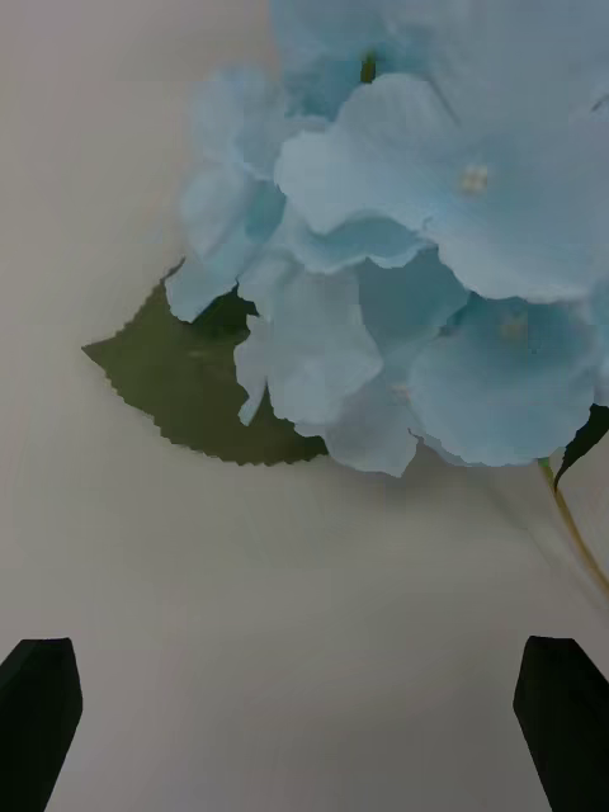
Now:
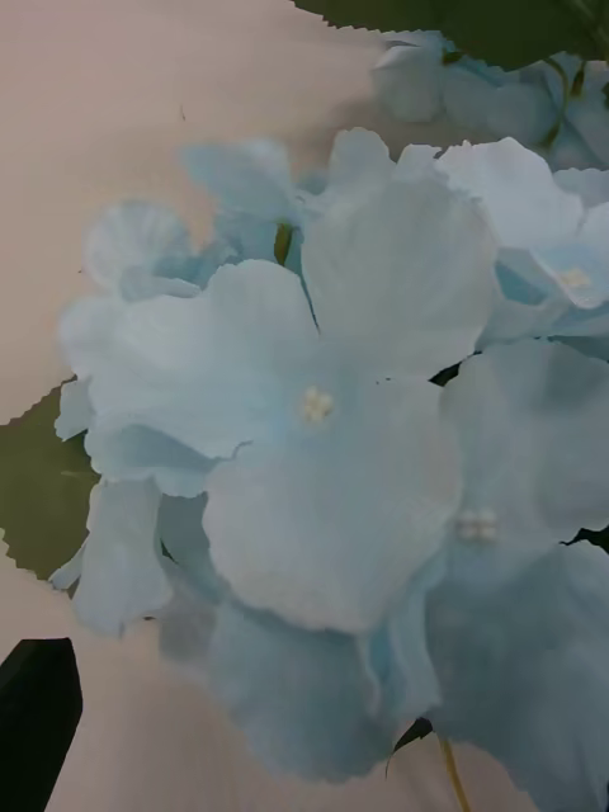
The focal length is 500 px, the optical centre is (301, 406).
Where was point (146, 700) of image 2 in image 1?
[305, 527]
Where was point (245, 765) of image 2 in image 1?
[397, 559]
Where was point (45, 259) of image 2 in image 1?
[105, 171]
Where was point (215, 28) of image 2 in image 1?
out of view
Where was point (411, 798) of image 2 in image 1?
[535, 556]
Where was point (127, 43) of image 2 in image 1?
out of view
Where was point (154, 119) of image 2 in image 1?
[164, 3]
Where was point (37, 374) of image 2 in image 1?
[133, 280]
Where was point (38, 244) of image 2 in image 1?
[95, 158]
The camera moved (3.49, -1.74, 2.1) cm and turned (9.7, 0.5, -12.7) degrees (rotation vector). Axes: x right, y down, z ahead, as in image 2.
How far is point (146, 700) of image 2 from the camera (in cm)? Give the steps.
Match in image 1: (305, 527)
Lens distortion: small
Without the rotation = (305, 527) rotated by (-9.7, -0.5, 12.7) degrees = (263, 618)
Parallax in x = 263 - 146 = 117 px
Pixels from centre = 263 - 301 = -38 px
Depth = (focal length * move right - pixels from centre * move ahead) / parallax = (500 * 3.49 - (-38) * 2.1) / 117 = (1745 - (-79.8)) / 117 = 1824.8 / 117 = 15.6 cm
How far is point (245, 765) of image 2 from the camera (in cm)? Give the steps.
Match in image 1: (397, 559)
Lens distortion: too large to triangulate
Depth: about 15.3 cm
